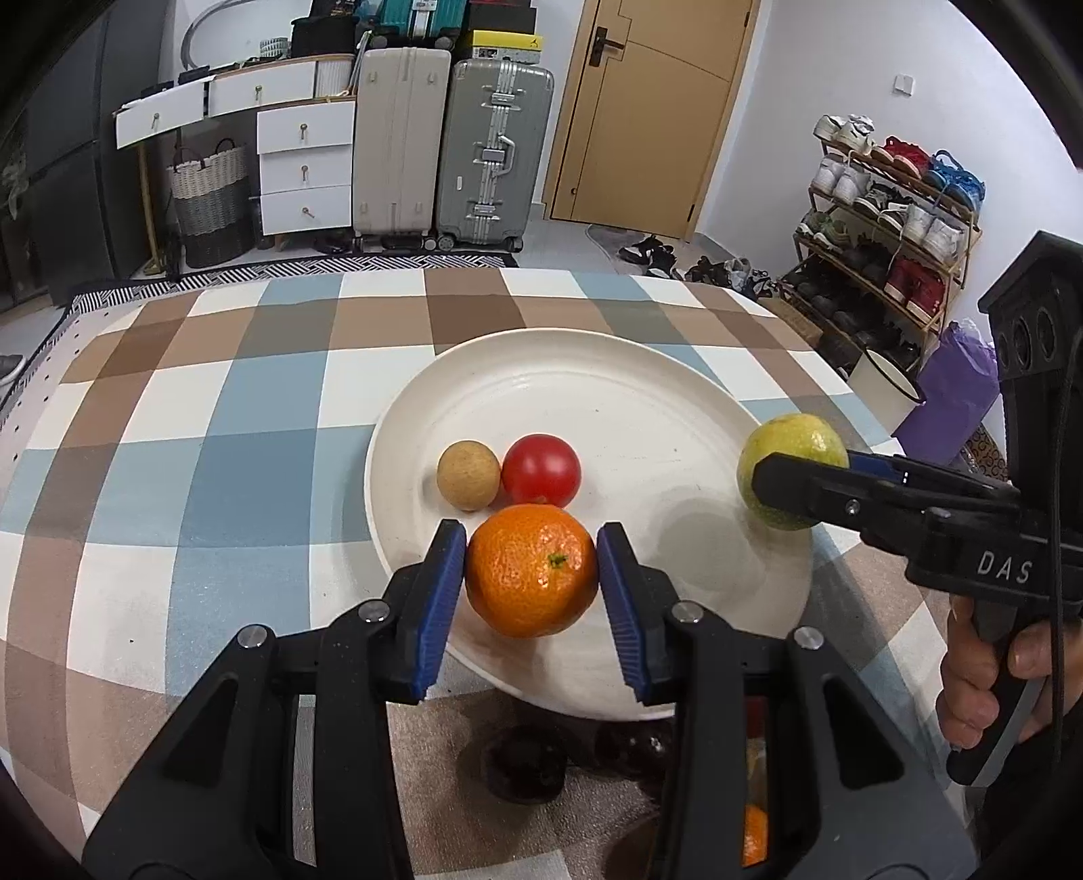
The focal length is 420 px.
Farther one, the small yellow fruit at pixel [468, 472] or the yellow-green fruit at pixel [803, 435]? small yellow fruit
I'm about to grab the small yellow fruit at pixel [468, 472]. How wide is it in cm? 3.0
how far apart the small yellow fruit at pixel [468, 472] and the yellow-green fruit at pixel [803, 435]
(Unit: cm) 15.3
